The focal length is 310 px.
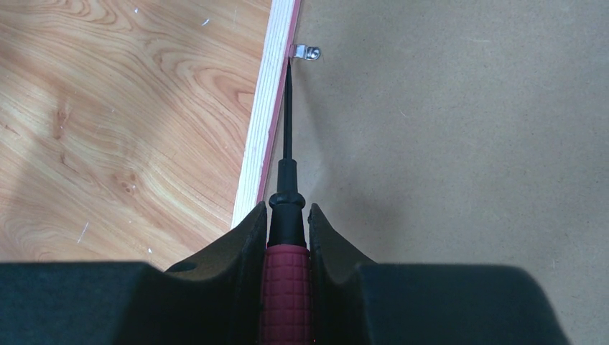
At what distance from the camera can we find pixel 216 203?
21.7cm

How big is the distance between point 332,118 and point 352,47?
0.135 feet

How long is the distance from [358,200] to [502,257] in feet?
0.25

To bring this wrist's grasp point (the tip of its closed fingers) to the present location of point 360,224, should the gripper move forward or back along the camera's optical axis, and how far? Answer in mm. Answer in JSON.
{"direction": "forward", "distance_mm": 28}

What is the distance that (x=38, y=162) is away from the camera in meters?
0.27

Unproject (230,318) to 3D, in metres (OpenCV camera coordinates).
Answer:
(-0.017, 0.035, 0.072)

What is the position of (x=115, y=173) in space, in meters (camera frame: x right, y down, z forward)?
(-0.149, 0.002, 0.245)

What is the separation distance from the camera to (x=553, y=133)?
0.484 feet

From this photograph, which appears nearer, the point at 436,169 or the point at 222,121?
the point at 436,169

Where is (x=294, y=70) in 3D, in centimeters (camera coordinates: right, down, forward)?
(-0.5, -6.1, 18.8)

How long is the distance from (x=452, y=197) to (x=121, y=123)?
9.48 inches

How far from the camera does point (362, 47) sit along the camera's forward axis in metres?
0.17

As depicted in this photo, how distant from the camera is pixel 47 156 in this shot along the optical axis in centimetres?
26.8

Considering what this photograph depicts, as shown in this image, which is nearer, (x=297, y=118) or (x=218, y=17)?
(x=297, y=118)

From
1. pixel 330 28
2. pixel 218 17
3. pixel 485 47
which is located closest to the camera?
pixel 485 47

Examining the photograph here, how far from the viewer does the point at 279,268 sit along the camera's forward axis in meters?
0.11

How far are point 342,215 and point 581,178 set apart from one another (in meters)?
0.12

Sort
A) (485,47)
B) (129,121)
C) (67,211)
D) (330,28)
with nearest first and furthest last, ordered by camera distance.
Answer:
(485,47) < (330,28) < (129,121) < (67,211)

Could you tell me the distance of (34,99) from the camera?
0.27 metres

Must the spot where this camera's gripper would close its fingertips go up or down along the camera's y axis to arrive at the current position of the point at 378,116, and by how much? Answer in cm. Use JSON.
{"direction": "up", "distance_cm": 5.0}

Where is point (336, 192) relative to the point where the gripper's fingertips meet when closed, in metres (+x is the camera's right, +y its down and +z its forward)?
(0.026, -0.007, 0.032)

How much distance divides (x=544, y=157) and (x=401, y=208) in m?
0.07

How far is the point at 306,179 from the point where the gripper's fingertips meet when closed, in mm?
41

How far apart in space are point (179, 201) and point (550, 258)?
0.740 ft

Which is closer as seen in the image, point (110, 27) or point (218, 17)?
point (218, 17)

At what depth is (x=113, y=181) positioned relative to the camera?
246 mm

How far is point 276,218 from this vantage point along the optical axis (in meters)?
0.12
